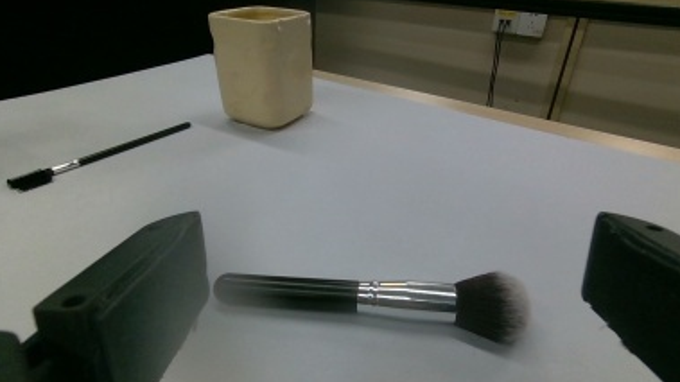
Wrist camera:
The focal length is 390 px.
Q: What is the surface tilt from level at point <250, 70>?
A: Approx. 89°
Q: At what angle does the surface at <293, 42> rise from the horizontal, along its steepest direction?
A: Approx. 89°
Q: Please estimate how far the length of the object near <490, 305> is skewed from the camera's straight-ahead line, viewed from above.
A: Approx. 78°
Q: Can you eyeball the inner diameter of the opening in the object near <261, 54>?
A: Approx. 8.2 centimetres
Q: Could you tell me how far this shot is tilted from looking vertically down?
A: Approx. 58°
